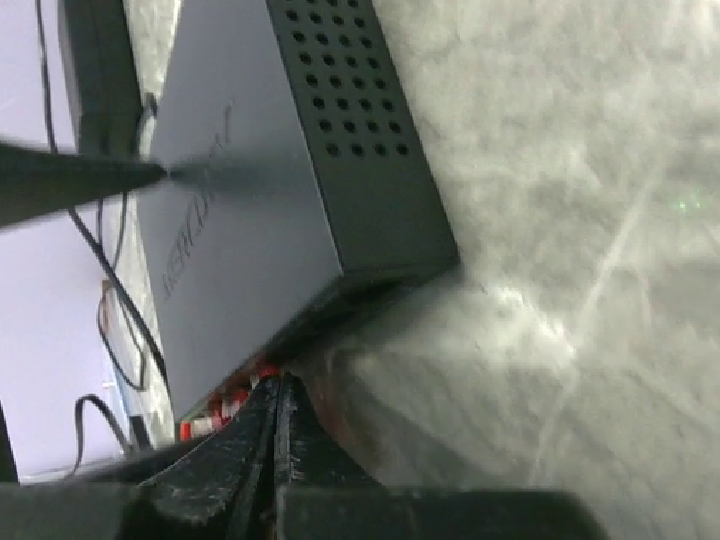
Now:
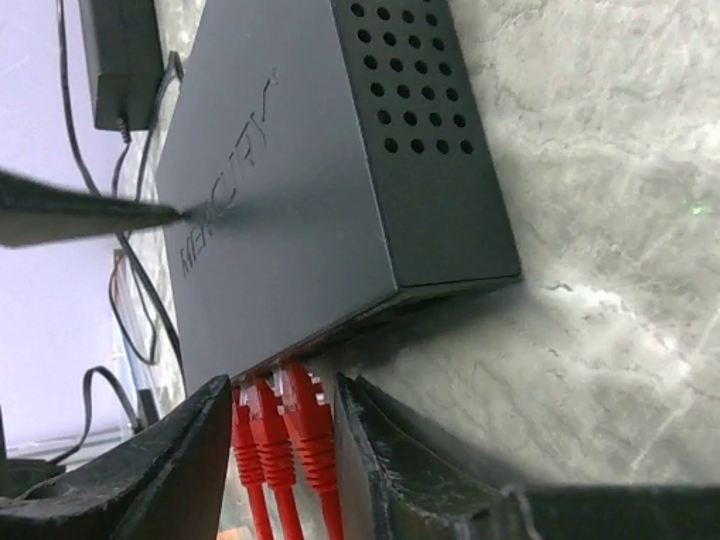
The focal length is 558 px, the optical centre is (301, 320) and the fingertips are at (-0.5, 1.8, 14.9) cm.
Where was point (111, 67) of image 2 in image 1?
[91, 106]
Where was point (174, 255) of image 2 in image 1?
[157, 281]
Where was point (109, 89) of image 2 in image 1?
[91, 128]
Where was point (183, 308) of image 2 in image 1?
[166, 329]
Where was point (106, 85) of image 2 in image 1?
[88, 124]
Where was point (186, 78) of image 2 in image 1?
[160, 113]
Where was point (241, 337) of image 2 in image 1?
[218, 344]
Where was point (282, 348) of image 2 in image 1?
[254, 350]
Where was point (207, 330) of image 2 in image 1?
[188, 343]
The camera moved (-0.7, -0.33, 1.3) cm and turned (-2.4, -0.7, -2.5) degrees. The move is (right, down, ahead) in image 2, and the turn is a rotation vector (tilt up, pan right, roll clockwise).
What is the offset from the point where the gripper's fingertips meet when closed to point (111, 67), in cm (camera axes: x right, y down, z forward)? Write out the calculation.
In image 1: (91, 106)
Lens distortion: small
With the camera's turn undone = (91, 106) rotated by (2.4, 0.7, 2.5) degrees = (105, 71)
Shift in x = 105 − 111 = -6 px, too small to triangulate
Estimated depth ≈ 30.5 cm
Right of the camera ≈ -10.5 cm
Down from the camera ≈ -14.0 cm
Offset = (right, down, depth) − fingertips = (-10.5, -14.0, 30.5) − (-0.5, 1.8, 14.9) = (-10.0, -15.8, 15.6) cm
Would closing now pinch that exact spot? no
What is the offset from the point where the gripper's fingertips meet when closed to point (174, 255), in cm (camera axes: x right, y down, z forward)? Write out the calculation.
In image 1: (157, 281)
Lens distortion: small
With the camera's turn undone = (157, 281) rotated by (2.4, 0.7, 2.5) degrees = (166, 251)
Shift in x = 166 − 174 = -8 px, too small to triangulate
Estimated depth ≈ 21.0 cm
Right of the camera = (x − centre x) × depth ÷ focal length = (174 − 301) × 21.0 ÷ 558 = -4.8 cm
Down from the camera = (y − centre y) × depth ÷ focal length = (255 − 320) × 21.0 ÷ 558 = -2.4 cm
Offset = (right, down, depth) − fingertips = (-4.8, -2.4, 21.0) − (-0.5, 1.8, 14.9) = (-4.3, -4.2, 6.1) cm
Would closing now pinch that exact spot? no
